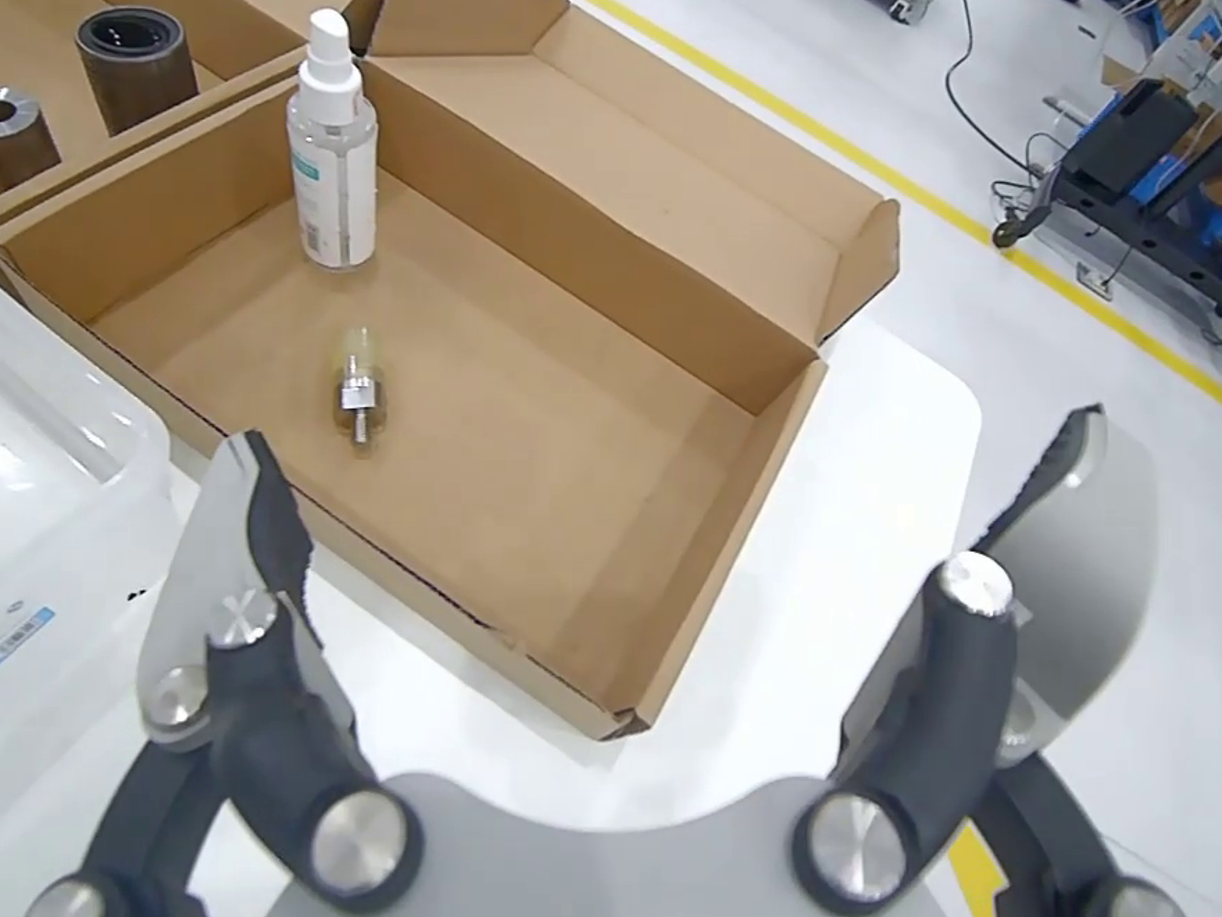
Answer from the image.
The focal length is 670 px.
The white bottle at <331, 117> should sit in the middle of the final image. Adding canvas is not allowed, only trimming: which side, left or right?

right

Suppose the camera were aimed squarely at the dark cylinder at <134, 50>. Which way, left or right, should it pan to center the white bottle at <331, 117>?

right

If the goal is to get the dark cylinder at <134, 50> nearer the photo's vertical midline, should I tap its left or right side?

left

